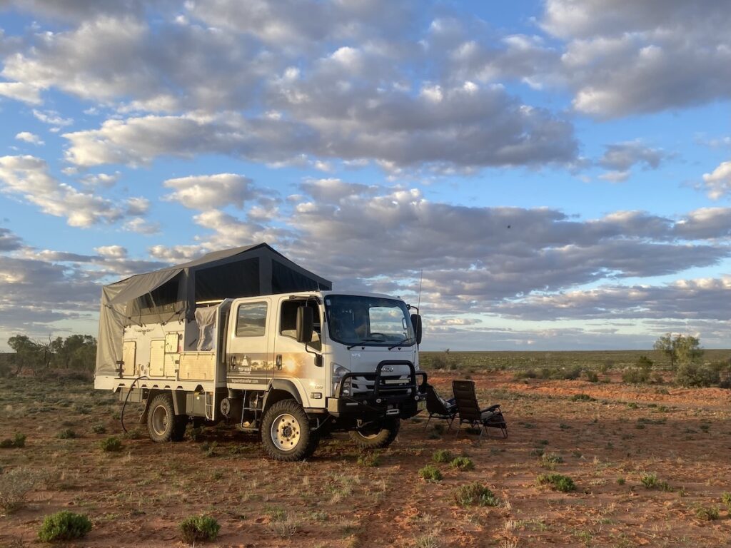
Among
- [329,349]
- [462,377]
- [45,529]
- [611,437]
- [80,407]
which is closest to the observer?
[45,529]

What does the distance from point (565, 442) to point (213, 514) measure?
880 cm

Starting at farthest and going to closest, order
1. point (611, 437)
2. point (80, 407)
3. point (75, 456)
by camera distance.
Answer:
point (80, 407) > point (611, 437) > point (75, 456)

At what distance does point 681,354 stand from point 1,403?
134ft

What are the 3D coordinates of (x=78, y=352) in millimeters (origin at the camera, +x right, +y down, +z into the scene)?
(-22877, 6224, 47938)

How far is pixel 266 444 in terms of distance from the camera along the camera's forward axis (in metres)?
10.3

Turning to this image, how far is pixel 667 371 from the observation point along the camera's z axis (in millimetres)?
45625

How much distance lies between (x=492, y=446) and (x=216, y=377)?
572 centimetres

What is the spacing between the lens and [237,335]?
10.9 metres

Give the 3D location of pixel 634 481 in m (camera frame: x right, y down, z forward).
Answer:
(4.00, 3.08, 8.94)

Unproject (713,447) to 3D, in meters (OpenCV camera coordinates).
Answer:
(7.36, 3.68, 12.73)

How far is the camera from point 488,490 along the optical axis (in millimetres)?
8031

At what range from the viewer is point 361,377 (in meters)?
9.57

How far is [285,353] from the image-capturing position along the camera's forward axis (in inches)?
392

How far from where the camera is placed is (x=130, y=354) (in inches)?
515

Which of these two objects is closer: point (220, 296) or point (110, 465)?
point (110, 465)

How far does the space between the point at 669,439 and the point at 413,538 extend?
403 inches

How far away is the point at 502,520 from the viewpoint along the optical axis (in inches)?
270

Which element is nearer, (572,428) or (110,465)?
(110,465)

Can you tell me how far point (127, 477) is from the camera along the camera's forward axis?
9211 mm

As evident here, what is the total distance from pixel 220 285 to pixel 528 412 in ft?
38.9

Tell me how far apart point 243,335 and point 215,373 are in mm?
924
